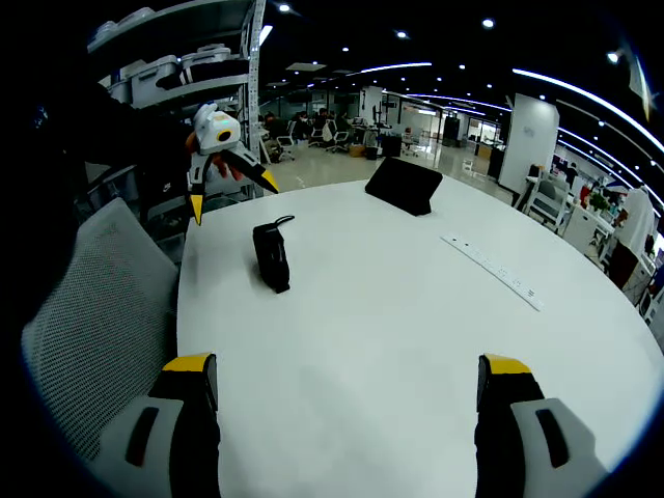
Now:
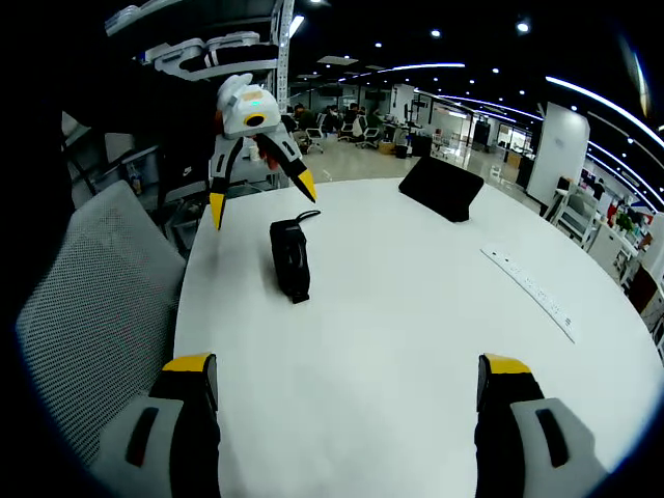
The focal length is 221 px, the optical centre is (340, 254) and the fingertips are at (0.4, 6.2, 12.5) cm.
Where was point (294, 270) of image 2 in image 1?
[275, 264]
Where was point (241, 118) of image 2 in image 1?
[214, 134]
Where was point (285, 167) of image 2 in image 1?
[250, 175]
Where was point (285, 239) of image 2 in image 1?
[266, 239]
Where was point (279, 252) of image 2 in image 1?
[262, 250]
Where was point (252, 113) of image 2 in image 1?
[223, 129]
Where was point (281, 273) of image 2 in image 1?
[265, 269]
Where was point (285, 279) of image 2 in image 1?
[269, 274]
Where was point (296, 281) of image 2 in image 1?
[277, 277]
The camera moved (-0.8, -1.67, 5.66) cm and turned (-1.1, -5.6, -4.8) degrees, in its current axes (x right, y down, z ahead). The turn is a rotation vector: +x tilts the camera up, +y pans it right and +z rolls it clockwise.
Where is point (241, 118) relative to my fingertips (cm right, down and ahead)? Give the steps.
Same point in image 1: (214, 134)
Lens distortion: too large to triangulate
Depth by eye ≈ 20.6 cm
Right of the camera ≈ -11.8 cm
Down from the camera ≈ -16.1 cm
From the fingertips = (right, down, depth) − fingertips = (-11.8, -16.1, 20.6) − (0.4, 6.2, 12.5) = (-12.2, -22.3, 8.1) cm
If I closed now, would that point be between the fingertips? no
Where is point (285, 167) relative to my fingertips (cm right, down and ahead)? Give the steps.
Same point in image 1: (250, 175)
Lens distortion: too large to triangulate
Depth by eye ≈ 29.3 cm
Right of the camera ≈ -7.9 cm
Down from the camera ≈ -12.5 cm
From the fingertips = (right, down, depth) − fingertips = (-7.9, -12.5, 29.3) − (0.4, 6.2, 12.5) = (-8.3, -18.7, 16.8) cm
If I closed now, would that point be between the fingertips? no
